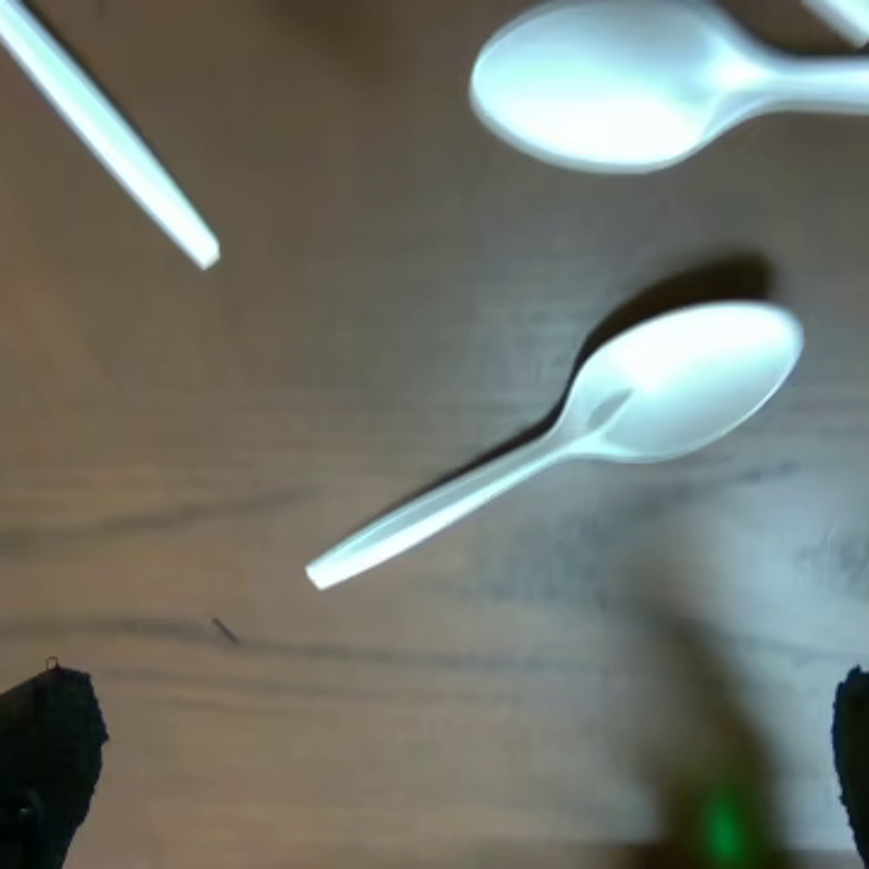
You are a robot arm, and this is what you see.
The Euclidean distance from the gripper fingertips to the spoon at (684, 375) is 13 centimetres.
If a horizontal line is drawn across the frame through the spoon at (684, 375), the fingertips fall below it.
